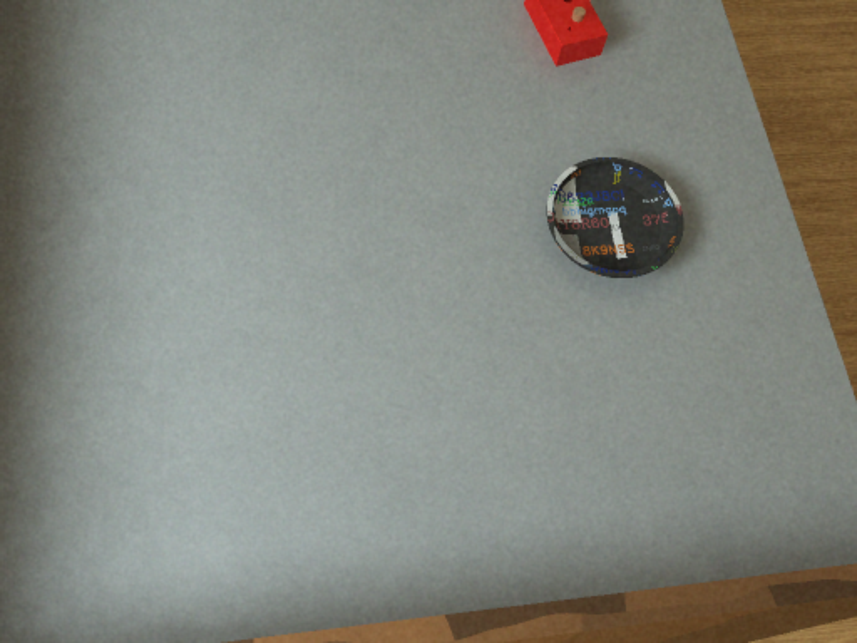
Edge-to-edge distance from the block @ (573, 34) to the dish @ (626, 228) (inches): 4.8
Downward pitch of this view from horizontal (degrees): 65
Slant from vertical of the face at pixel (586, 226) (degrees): 90
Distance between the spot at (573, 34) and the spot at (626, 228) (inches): 8.1
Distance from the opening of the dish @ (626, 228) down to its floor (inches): 0.6
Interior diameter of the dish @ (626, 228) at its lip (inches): 4.4
